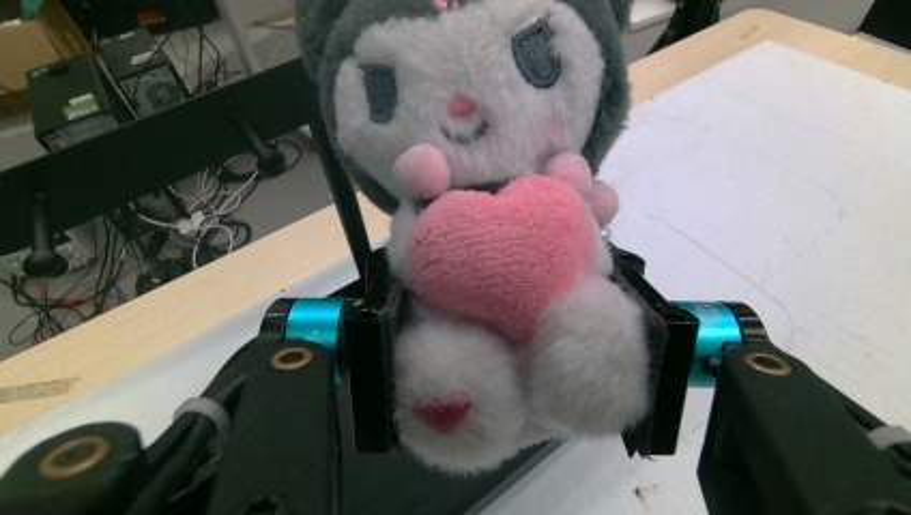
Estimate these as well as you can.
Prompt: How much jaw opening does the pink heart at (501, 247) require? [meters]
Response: 0.027

